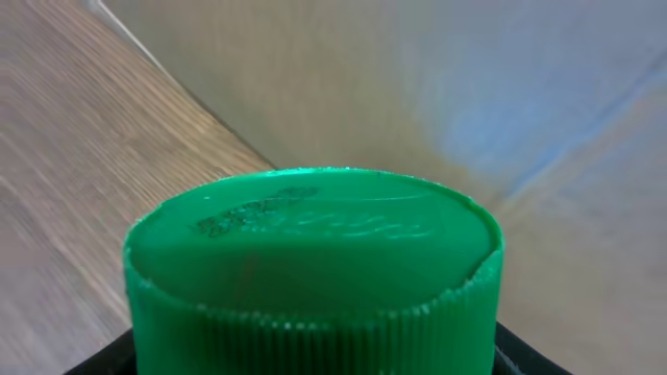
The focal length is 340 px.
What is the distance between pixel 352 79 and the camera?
0.233 metres

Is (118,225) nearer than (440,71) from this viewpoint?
No

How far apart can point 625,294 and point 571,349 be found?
0.213ft

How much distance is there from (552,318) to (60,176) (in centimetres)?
36.9

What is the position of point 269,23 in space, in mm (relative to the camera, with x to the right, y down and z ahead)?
(-47, -125, 258)

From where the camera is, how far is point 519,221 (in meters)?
0.204

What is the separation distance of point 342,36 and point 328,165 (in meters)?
0.108

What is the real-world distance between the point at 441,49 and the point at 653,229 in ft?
0.452

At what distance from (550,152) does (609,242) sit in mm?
58

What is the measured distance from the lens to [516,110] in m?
0.175

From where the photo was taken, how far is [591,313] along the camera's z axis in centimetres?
20.5

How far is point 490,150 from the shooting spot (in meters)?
0.194

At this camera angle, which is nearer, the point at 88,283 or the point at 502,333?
the point at 502,333

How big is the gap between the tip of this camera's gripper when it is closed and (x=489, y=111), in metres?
0.145

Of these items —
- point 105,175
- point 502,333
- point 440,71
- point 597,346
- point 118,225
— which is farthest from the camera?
point 105,175

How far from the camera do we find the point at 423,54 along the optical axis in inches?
7.57

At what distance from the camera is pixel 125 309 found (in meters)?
0.213

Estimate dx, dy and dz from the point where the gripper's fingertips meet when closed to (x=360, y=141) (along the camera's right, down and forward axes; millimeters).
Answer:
(22, -69, 161)

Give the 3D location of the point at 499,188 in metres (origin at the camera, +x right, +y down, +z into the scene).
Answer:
(0.101, 0.001, 0.202)

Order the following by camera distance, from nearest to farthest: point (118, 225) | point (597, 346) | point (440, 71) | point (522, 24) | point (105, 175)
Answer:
point (522, 24)
point (440, 71)
point (597, 346)
point (118, 225)
point (105, 175)

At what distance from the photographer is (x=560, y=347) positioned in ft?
0.761

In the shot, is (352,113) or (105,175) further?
(105,175)

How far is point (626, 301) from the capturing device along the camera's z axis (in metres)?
0.188

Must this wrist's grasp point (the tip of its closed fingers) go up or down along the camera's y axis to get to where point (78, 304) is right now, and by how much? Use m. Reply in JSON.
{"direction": "down", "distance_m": 0.039}

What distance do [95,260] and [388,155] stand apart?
214 mm

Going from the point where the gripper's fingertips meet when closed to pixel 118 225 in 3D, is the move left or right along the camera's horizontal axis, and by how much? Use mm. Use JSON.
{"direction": "left", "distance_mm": 155}

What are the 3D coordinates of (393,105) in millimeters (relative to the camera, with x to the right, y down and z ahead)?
(41, -53, 222)
